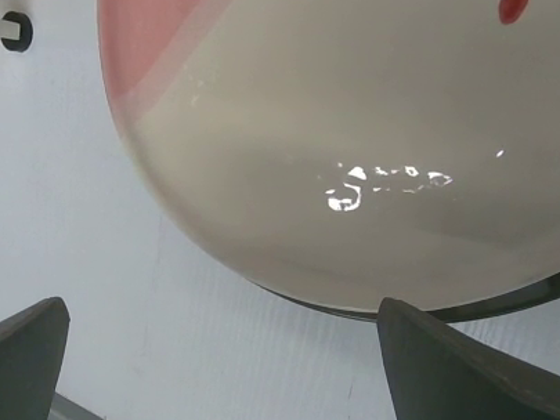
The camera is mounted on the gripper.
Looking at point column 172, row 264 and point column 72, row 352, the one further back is point column 72, row 352.
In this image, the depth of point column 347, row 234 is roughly 7.5 inches.
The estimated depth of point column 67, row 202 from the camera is 13.0 inches.
